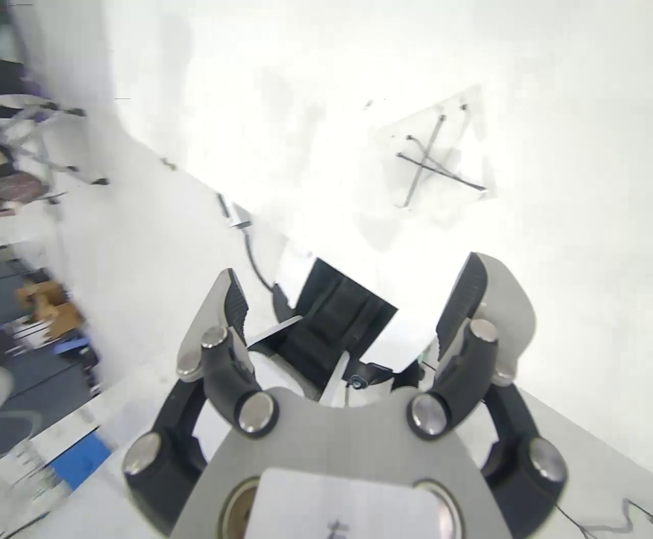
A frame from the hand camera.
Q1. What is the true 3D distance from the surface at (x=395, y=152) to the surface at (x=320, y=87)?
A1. 120 mm

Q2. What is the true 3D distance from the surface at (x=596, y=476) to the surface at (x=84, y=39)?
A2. 3564 mm

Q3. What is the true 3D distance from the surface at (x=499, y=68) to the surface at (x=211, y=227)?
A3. 1623 mm

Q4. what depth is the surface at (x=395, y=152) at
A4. 259 mm

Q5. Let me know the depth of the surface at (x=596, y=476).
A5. 964 mm

